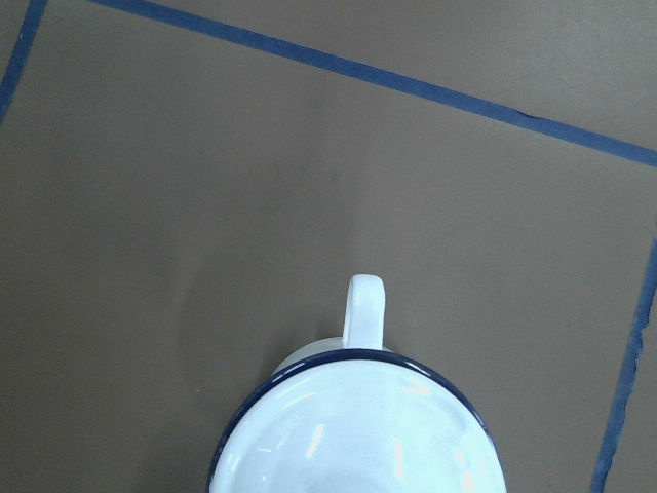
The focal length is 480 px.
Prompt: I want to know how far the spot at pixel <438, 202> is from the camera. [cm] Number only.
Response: 28.1

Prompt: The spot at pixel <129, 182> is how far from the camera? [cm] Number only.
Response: 27.7

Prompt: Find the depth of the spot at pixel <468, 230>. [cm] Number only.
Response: 28.0

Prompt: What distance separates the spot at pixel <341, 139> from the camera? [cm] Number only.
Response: 28.2

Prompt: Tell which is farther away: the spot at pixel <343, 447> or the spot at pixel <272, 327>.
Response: spot at pixel <272, 327>

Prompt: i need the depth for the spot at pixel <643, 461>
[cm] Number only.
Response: 27.4

